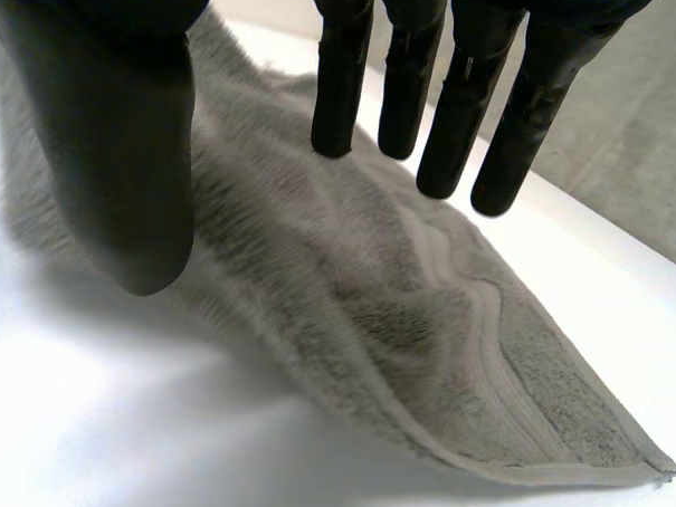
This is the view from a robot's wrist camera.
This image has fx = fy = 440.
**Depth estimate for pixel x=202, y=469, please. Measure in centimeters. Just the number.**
14.2

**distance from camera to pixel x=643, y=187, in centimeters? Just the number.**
56.4

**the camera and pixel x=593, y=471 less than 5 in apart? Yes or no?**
no

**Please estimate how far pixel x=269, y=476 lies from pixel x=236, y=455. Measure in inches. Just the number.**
0.5

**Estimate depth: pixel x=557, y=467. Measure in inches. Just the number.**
7.9

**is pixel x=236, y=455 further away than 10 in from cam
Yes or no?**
no

